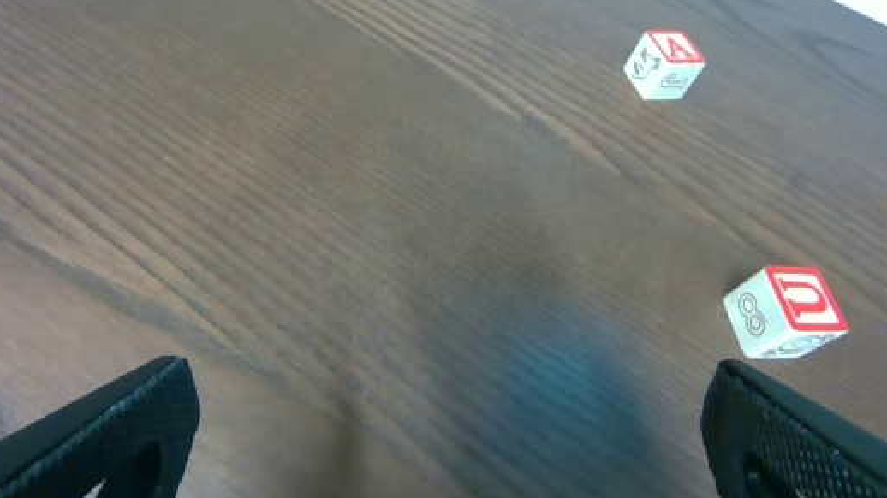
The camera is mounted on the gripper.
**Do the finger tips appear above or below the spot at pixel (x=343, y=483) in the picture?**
above

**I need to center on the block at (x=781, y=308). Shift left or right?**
right

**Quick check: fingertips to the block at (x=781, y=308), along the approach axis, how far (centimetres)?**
about 11.5 centimetres

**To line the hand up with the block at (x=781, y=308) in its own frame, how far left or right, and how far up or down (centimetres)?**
right by 14.1 centimetres; down by 7.3 centimetres

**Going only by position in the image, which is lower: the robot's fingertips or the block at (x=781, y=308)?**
the robot's fingertips

